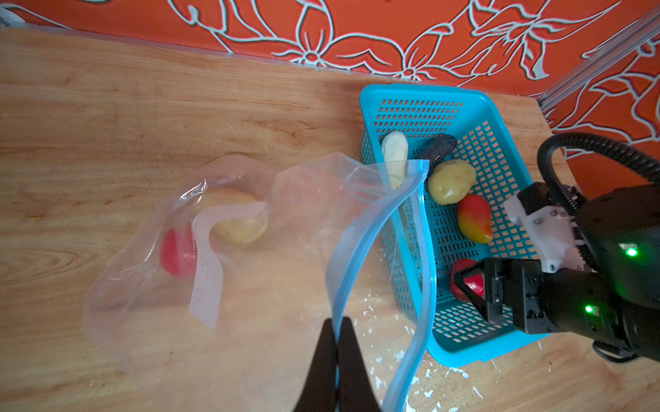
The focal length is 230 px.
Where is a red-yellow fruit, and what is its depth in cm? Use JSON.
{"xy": [474, 219], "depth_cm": 39.2}
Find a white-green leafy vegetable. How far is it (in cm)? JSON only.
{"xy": [394, 149], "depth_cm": 39.3}
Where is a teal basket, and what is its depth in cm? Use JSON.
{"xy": [421, 93], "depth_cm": 37.7}
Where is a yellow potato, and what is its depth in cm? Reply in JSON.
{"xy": [239, 220], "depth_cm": 29.6}
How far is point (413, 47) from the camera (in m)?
0.498
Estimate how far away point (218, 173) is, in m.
0.353
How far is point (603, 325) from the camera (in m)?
0.188
